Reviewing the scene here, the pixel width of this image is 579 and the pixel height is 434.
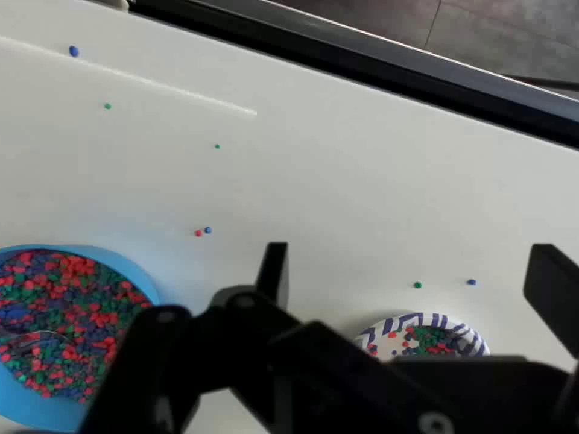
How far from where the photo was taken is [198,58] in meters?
0.37

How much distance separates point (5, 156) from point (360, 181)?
307 millimetres

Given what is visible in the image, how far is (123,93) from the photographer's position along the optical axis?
378mm

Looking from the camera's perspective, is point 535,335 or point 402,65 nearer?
point 402,65

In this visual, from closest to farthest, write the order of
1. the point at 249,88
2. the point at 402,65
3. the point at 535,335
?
the point at 249,88 < the point at 402,65 < the point at 535,335

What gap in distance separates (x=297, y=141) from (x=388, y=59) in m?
0.12

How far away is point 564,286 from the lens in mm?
129

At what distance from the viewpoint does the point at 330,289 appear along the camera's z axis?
41.6cm

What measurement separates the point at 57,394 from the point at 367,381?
0.48 meters

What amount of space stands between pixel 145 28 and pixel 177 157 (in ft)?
0.34

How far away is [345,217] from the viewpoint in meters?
0.39

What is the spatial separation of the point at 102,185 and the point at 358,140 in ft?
0.74

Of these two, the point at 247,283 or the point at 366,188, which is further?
the point at 247,283

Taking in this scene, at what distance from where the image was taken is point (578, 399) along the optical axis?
7.1 cm

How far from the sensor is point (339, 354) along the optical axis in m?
0.09

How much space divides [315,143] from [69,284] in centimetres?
25.9

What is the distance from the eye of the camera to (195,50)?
365 millimetres

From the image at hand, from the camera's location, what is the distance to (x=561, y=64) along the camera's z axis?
105.4 centimetres

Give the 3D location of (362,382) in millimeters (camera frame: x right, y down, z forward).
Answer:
(14, 31, 81)

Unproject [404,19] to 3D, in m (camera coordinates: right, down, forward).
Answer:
(0.279, -0.476, 1.050)

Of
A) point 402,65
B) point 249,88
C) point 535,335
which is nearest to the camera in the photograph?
point 249,88

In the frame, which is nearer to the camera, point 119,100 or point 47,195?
point 119,100

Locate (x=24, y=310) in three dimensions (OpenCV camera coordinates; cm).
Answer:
(-24.7, 8.7, 43.5)
